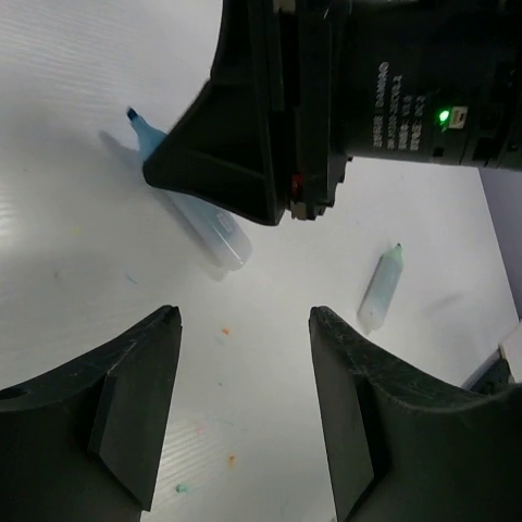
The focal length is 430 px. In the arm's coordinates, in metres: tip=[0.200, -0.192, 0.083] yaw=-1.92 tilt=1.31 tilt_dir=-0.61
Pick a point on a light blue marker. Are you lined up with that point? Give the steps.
Light blue marker: pixel (215, 225)
Where the gripper would land if lowered vertically: (132, 339)
Offset right in the picture ~ 0.041 m
Offset up in the picture ~ 0.068 m
Picture right, in the arm's axes = (cos(yaw), sin(yaw)) = (cos(-1.92), sin(-1.92)) = (-0.342, -0.940)
Picture up, in the arm's axes = (-sin(yaw), cos(yaw)) = (0.940, -0.342)
Move = offset right * picture right + offset up * picture up = 0.041 * (-0.342, -0.940) + 0.068 * (0.940, -0.342) = (0.050, -0.062) m
Goal = tip + move = (0.200, -0.192) + (0.050, -0.062) = (0.250, -0.254) m
Distance to move = sqrt(0.050**2 + (-0.062)**2) = 0.080 m
Lined up (within 0.02 m)? 0.080 >= 0.02, so no
